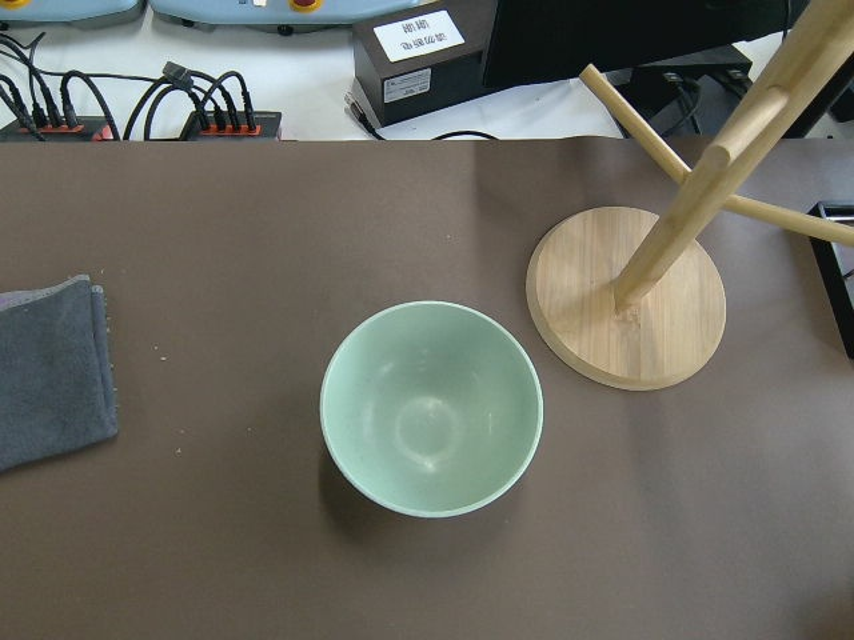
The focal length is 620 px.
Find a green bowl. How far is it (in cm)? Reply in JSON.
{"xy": [431, 396], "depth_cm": 41.7}
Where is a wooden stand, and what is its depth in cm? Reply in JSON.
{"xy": [627, 303], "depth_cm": 44.9}
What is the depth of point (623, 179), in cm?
51.5
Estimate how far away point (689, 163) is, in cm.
52.4
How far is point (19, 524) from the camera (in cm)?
38.4
